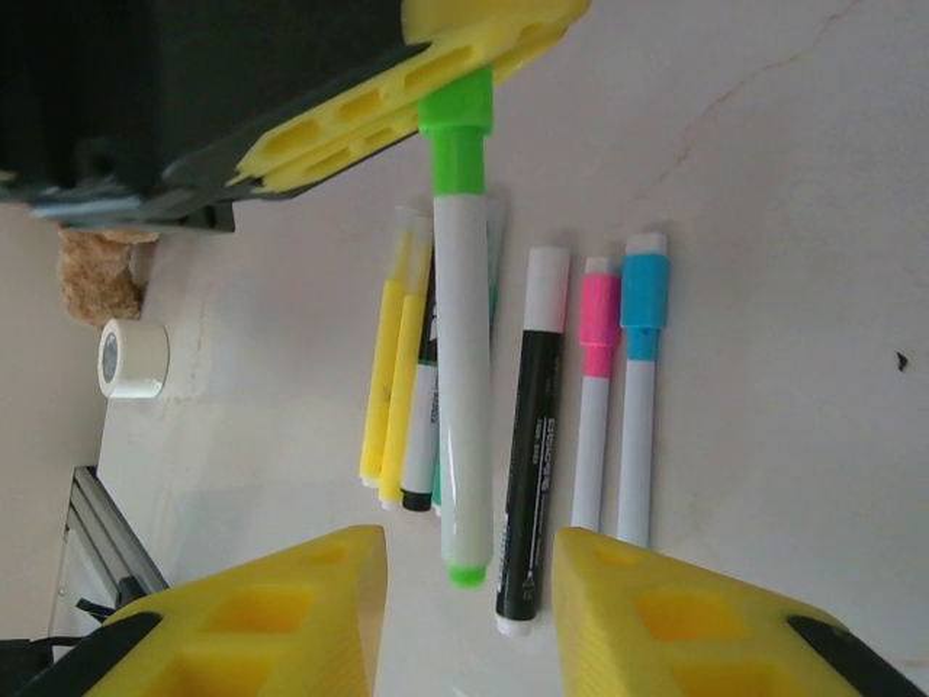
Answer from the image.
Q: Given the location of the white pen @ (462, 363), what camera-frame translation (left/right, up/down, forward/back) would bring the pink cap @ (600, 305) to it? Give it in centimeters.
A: left by 4.7; down by 1.7; back by 9.7
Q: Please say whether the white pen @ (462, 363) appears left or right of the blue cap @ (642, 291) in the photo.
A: left
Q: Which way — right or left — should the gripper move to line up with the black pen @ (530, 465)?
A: right
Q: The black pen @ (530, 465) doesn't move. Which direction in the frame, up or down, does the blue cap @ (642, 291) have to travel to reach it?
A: down
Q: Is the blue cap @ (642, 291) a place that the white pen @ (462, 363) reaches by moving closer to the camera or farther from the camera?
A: farther
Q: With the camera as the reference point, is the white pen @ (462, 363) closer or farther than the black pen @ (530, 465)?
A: closer
